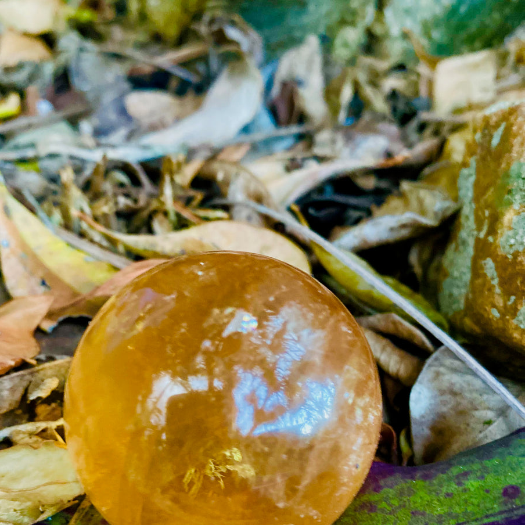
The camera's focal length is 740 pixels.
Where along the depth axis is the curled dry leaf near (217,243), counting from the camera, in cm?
Looks like 17.6 centimetres.
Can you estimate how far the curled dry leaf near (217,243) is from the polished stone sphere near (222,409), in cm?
Straight line: 7.3 centimetres.
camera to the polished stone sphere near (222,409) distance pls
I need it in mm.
Somewhere near 112 millimetres.
